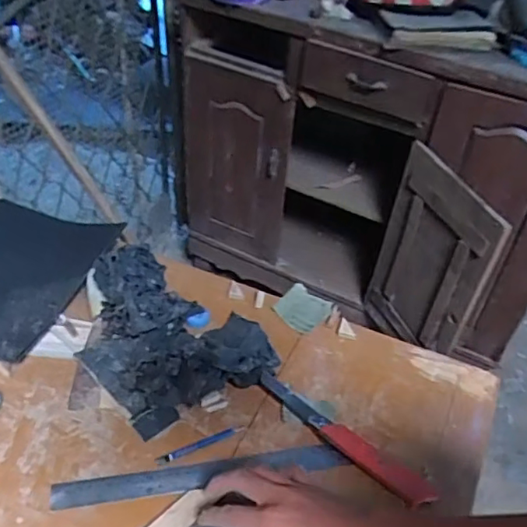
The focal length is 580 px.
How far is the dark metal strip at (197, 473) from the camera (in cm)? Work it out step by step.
Edges: (49, 498), (340, 454)
Actual size parallel to the image plane: about 31.1 cm
Apparent size = sqrt((340 - 49)^2 + (498 - 454)^2) = 294 px
Depth = focal length * actual size / apparent size = 580 * 31.1 / 294 = 61.4 cm
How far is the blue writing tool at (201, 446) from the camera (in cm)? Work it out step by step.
Edges: (156, 462), (244, 426)
Actual size parallel to the image plane: about 10.4 cm
Apparent size = sqrt((244 - 156)^2 + (462 - 426)^2) = 95 px
Depth = focal length * actual size / apparent size = 580 * 10.4 / 95 = 63.5 cm
